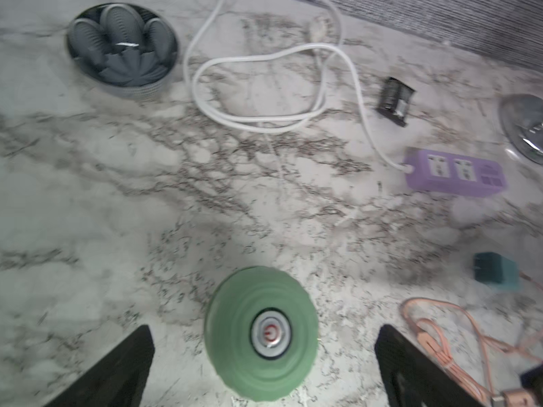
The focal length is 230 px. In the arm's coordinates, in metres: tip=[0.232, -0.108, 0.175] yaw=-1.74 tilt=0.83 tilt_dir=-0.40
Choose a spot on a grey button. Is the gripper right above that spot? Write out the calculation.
Grey button: pixel (269, 335)
Where the gripper would land: (242, 321)
Gap right in the picture: about 0.018 m
Gap up in the picture: about -0.008 m
Picture right, in the arm's axes = (cos(yaw), sin(yaw)) = (cos(-1.74), sin(-1.74)) = (-0.168, -0.986)
Picture up, in the arm's axes = (-sin(yaw), cos(yaw)) = (0.986, -0.168)
Move = gap right * picture right + gap up * picture up = 0.018 * (-0.168, -0.986) + (-0.008) * (0.986, -0.168) = (-0.011, -0.016) m
New position = tip + move = (0.232, -0.108) + (-0.011, -0.016) = (0.221, -0.124) m
Distance to move = sqrt((-0.011)^2 + (-0.016)^2) = 0.019 m
Lined up (within 0.02 m)? 0.019 < 0.02, so yes
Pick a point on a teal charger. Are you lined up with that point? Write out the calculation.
Teal charger: pixel (495, 273)
Where the gripper would land: (242, 321)
Gap right in the picture: about 0.361 m
Gap up in the picture: about 0.035 m
Picture right, in the arm's axes = (cos(yaw), sin(yaw)) = (cos(-1.74), sin(-1.74)) = (-0.168, -0.986)
Picture up, in the arm's axes = (-sin(yaw), cos(yaw)) = (0.986, -0.168)
Move = gap right * picture right + gap up * picture up = 0.361 * (-0.168, -0.986) + 0.035 * (0.986, -0.168) = (-0.026, -0.362) m
New position = tip + move = (0.232, -0.108) + (-0.026, -0.362) = (0.206, -0.470) m
Distance to move = sqrt((-0.026)^2 + (-0.362)^2) = 0.363 m
Lined up (within 0.02 m)? 0.363 >= 0.02, so no
